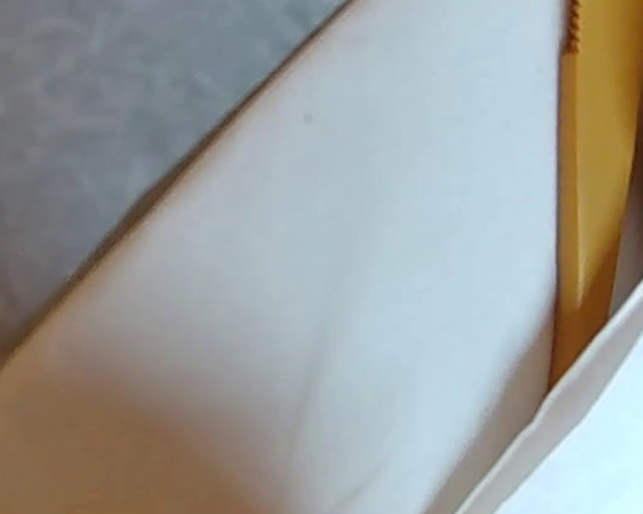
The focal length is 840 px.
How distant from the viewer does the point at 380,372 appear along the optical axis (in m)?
0.08

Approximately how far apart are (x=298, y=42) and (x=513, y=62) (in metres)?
0.03

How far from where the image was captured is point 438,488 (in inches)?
3.72

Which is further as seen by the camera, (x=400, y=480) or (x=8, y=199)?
(x=400, y=480)

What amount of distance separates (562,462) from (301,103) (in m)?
0.07

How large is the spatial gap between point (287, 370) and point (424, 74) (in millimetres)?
31

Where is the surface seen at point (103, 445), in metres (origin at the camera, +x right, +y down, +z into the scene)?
(-0.019, 0.016, 0.069)

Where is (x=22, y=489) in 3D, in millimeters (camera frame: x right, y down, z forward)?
(-25, 20, 65)

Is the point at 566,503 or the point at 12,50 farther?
the point at 566,503

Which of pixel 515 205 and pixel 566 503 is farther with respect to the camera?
pixel 566 503

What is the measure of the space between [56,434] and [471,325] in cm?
4.6

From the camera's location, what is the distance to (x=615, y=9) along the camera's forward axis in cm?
8.8

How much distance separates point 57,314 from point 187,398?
1.5 centimetres

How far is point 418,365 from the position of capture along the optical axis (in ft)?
0.29

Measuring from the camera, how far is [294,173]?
72mm

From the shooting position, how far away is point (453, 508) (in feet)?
0.32

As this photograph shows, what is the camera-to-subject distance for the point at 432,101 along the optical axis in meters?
0.08

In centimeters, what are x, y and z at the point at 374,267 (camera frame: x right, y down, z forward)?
(0.5, 0.1, 8.0)

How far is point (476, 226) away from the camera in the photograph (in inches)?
3.40

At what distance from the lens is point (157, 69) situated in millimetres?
62

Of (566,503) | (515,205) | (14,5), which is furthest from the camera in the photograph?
(566,503)

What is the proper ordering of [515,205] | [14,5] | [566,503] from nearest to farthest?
[14,5] → [515,205] → [566,503]

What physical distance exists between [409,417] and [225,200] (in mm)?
34
